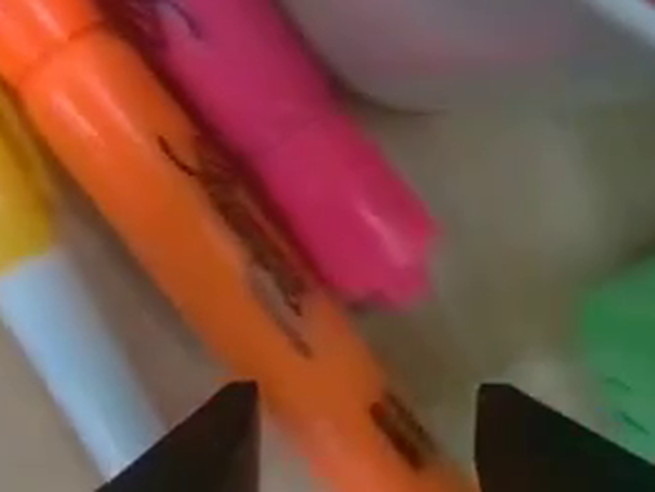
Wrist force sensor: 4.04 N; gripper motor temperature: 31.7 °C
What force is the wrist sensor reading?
The wrist force sensor reads 4.04 N.
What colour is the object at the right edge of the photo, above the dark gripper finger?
The object at the right edge is green.
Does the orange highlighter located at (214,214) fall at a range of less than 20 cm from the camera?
Yes
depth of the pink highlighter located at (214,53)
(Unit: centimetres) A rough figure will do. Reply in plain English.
I'd estimate 10 cm.
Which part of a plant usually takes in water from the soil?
The roots
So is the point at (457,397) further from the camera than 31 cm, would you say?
No
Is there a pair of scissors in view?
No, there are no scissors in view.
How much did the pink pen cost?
I can't tell what the pink pen cost from a photo.
